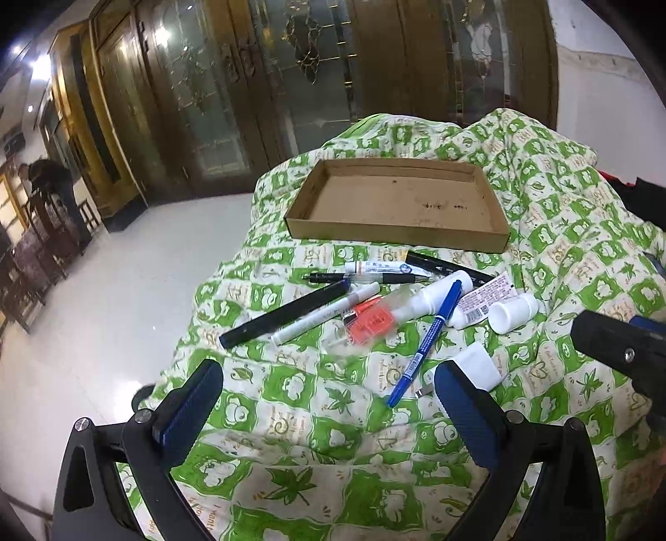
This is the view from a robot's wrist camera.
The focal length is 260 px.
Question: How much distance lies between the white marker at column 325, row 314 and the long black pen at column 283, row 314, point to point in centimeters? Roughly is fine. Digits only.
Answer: 4

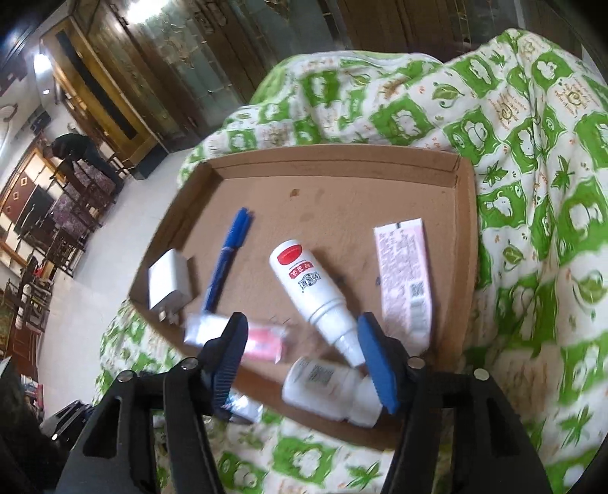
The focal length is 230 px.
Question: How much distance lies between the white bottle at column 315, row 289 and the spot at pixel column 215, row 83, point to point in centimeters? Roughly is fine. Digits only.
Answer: 163

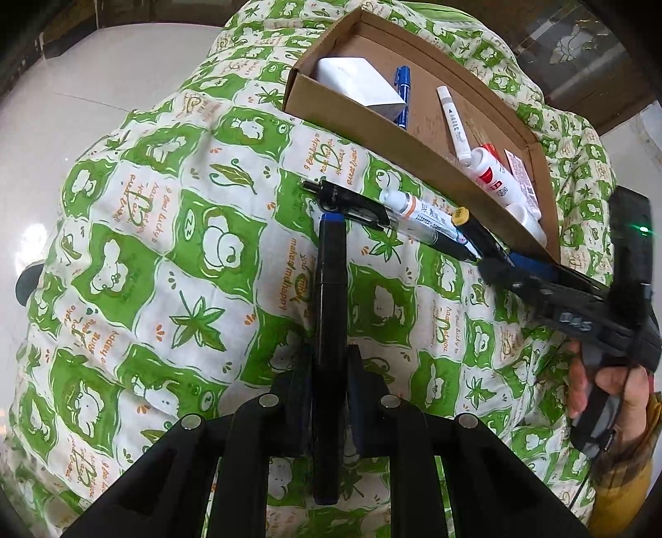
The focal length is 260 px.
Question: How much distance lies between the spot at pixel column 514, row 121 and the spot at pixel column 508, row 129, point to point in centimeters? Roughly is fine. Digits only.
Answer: 2

